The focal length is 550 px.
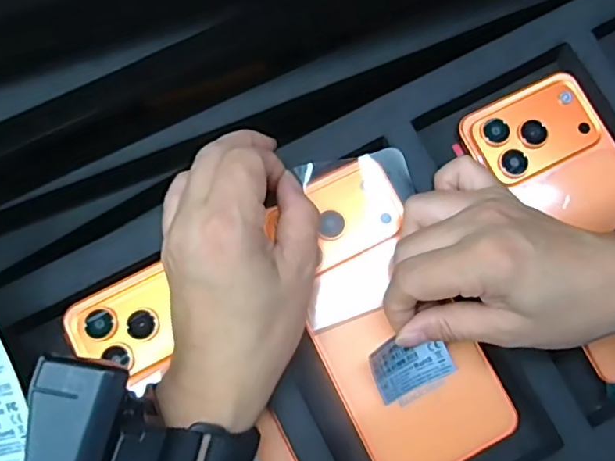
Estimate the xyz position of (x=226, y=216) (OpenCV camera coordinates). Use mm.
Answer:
(-31, -5, 228)

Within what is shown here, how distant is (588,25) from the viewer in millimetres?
293

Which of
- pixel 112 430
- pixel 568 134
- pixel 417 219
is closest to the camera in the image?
pixel 112 430

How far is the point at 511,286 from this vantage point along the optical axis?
218 millimetres

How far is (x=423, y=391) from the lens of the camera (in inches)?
10.72

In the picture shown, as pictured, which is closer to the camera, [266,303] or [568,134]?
[266,303]

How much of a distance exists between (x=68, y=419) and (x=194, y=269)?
0.227 ft

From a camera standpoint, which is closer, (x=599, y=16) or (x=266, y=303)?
(x=266, y=303)

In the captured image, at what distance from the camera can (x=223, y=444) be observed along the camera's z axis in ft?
0.737

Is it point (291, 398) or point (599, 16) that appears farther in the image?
point (599, 16)

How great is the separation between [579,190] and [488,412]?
128 mm

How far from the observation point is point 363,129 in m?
0.293

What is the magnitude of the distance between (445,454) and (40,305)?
213 mm

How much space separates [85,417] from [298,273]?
0.098 metres

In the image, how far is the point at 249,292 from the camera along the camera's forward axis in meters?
0.230

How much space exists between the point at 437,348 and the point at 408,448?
0.053 meters

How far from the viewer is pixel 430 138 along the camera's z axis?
312 mm

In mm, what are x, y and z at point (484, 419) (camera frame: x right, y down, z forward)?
(92, 98, 271)

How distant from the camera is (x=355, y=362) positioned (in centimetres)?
28.0

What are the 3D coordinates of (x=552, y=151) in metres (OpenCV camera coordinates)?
(0.137, -0.043, 0.291)

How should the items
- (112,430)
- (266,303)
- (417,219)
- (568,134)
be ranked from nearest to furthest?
(112,430)
(266,303)
(417,219)
(568,134)

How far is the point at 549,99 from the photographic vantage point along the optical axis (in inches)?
11.74
